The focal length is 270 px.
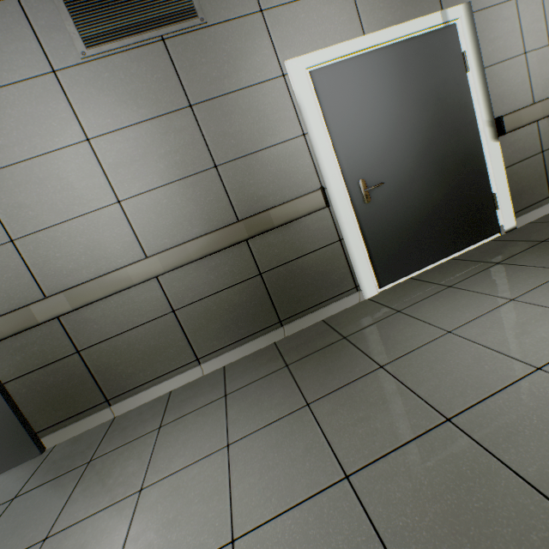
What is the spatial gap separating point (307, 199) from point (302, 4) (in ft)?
5.11

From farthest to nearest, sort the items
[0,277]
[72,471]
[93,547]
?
1. [0,277]
2. [72,471]
3. [93,547]

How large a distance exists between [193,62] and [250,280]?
1.79 metres

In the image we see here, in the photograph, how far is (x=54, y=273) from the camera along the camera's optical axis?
7.03 feet

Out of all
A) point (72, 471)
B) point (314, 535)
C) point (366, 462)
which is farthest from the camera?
point (72, 471)

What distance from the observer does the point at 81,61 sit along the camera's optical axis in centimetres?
200

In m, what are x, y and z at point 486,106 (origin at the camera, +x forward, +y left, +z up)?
(2.67, -2.07, 1.63)

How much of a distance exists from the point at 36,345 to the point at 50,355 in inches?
5.0

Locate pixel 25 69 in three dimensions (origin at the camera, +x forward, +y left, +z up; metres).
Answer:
(1.94, 1.76, 1.45)

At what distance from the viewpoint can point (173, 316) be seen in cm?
237

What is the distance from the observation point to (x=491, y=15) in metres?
2.59

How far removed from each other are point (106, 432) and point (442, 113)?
404 centimetres

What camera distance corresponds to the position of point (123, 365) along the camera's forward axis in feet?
7.66

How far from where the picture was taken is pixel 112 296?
225 cm

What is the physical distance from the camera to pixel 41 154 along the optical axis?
2025 mm

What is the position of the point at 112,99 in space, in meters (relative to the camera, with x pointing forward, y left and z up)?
(2.07, 1.22, 1.32)

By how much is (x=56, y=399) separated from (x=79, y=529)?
1236 mm

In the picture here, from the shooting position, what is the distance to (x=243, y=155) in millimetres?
2307

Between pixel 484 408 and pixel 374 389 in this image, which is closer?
pixel 484 408

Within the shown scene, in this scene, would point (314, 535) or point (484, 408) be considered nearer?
point (314, 535)

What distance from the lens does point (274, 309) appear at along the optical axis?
8.34ft

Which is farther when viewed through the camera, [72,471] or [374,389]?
[72,471]

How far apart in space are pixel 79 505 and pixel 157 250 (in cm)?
166
